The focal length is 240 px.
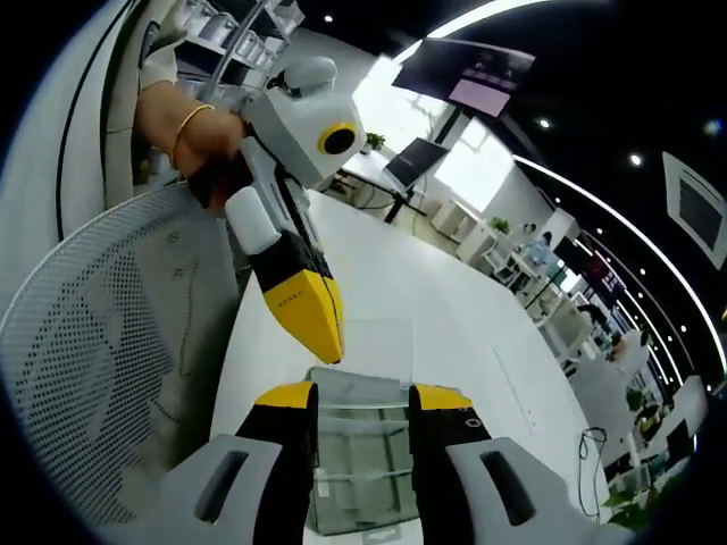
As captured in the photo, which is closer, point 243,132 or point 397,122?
point 243,132

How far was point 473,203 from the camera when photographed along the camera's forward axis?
16.164ft

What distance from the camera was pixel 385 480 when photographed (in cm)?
18.7

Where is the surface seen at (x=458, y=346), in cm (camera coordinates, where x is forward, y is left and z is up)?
(46.0, -19.6, -14.3)

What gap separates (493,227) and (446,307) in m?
4.02

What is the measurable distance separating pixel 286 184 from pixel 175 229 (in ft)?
0.38

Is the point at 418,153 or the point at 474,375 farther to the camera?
the point at 418,153

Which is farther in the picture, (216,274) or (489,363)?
(489,363)

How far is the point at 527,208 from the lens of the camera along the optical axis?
194.90 inches

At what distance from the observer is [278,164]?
13.9cm

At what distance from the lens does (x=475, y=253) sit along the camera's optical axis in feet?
11.77

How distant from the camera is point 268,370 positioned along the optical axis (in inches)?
9.11

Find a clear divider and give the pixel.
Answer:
(361,361)

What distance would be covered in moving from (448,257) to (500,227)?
3655mm

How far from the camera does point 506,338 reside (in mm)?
625

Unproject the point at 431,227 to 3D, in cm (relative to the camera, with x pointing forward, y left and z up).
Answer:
(464.5, -134.7, 102.2)

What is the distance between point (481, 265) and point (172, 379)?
4087mm

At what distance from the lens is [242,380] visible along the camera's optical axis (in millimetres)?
206
